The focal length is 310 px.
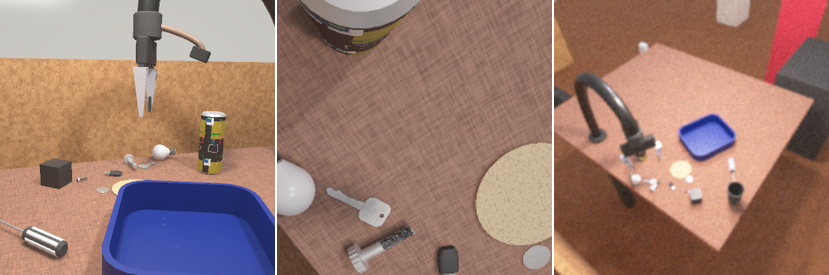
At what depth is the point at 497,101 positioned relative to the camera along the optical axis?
260mm

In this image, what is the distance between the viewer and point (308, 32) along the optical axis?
0.725 feet

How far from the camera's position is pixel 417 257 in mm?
271

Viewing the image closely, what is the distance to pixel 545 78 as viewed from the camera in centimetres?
26.4
